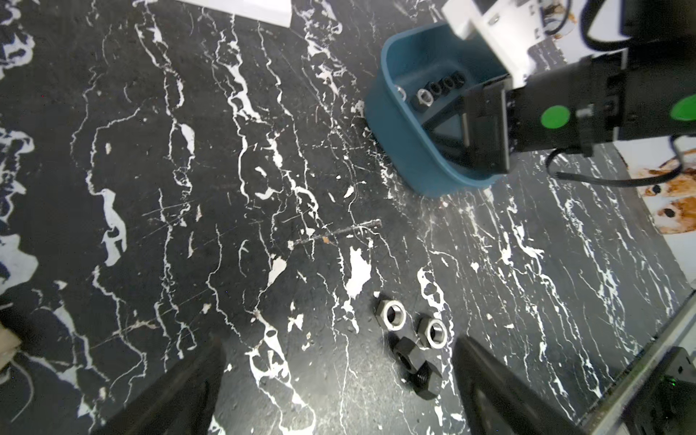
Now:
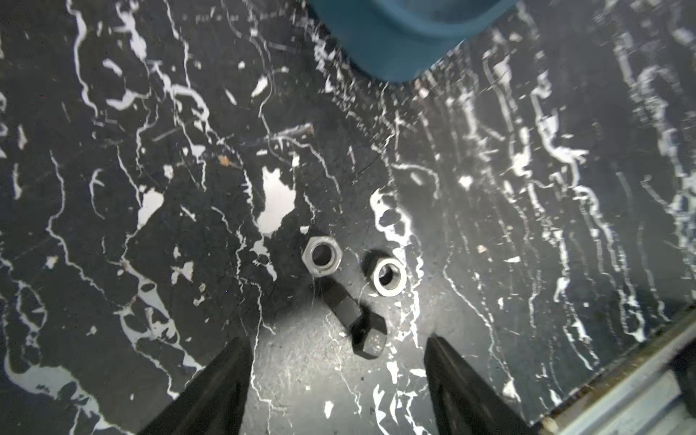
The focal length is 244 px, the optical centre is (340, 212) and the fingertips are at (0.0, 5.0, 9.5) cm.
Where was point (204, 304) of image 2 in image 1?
[309, 349]
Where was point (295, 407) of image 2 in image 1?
out of view
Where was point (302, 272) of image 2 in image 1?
[376, 327]
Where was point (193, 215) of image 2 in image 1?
[304, 278]
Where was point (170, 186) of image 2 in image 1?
[291, 255]
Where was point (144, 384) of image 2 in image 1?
[262, 418]
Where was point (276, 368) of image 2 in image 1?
[357, 408]
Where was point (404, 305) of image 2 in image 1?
[443, 358]
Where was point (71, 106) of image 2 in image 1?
[232, 195]
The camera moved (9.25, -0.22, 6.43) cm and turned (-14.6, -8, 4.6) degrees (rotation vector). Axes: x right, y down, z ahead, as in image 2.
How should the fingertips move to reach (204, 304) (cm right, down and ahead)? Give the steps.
In image 1: (309, 349)
Lens distortion: small
With the camera's turn undone = (309, 349) rotated by (14.6, 8, -4.6) degrees = (352, 276)
Disparity in x = 352 − 204 = 148 px
Pixels from centre = 352 − 340 = 12 px
Depth = (focal length × move right − pixels from centre × move ahead) ÷ disparity = (244 × 9.25 − 12 × 6.43) ÷ 148 = (2257 − 77.16) ÷ 148 = 2179.84 ÷ 148 = 14.7 cm
Right of the camera ≈ -8.2 cm
Down from the camera ≈ 5.2 cm
Offset = (right, down, depth) − fingertips = (-8.2, 5.2, 14.7) − (0.0, 5.0, 9.5) = (-8.2, 0.2, 5.2) cm
Would the fingertips close on that exact spot? no
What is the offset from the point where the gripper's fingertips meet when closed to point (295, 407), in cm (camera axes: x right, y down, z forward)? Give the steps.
In image 1: out of view, so can't triangulate
Depth by eye ≈ 15.4 cm
Right of the camera ≈ -2.8 cm
Down from the camera ≈ 11.6 cm
Offset = (right, down, depth) − fingertips = (-2.8, 11.6, 15.4) − (0.0, 5.0, 9.5) = (-2.8, 6.6, 5.9) cm
Would the fingertips close on that exact spot? no
